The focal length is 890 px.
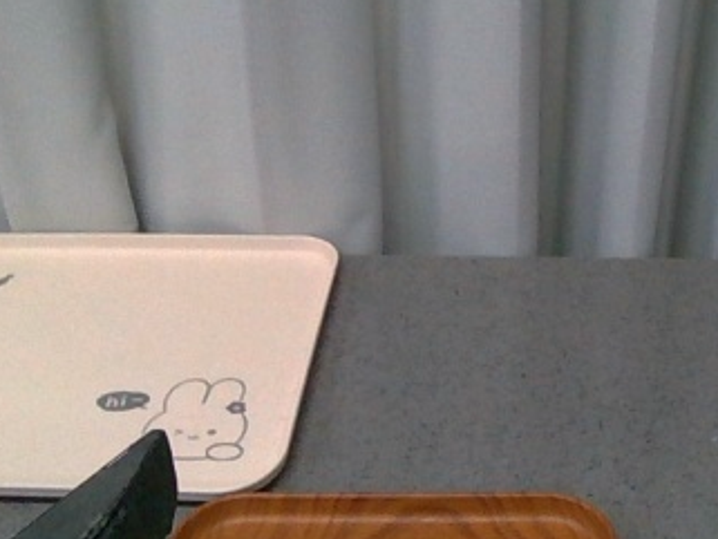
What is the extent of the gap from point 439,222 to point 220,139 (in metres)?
0.174

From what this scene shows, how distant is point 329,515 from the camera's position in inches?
18.25

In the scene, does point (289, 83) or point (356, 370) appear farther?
point (289, 83)

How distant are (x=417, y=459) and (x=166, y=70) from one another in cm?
32.7

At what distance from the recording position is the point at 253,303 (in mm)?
647

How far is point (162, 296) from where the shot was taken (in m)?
0.660

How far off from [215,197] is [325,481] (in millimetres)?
277

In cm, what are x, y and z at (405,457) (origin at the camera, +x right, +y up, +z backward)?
(2.7, -10.6, -50.3)

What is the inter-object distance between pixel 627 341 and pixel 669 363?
0.035 meters

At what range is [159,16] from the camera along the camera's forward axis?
61.4 centimetres

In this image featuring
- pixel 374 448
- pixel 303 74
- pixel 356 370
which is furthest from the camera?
pixel 303 74

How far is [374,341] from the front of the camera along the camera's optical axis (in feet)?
1.982

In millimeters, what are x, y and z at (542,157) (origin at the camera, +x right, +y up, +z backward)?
(136, 83, -652)

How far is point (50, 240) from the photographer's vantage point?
71.7 cm

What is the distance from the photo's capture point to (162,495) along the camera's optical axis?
9.8 centimetres

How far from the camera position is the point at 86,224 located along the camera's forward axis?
71.4cm

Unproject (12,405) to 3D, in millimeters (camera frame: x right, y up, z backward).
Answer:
(-210, -83, -568)

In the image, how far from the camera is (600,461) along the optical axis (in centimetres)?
48.6

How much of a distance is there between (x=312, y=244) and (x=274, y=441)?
0.213 meters

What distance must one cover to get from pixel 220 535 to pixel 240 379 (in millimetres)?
129

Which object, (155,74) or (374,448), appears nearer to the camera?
(374,448)

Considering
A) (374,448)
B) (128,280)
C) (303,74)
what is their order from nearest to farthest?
(374,448) < (303,74) < (128,280)

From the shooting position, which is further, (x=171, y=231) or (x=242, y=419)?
(x=171, y=231)
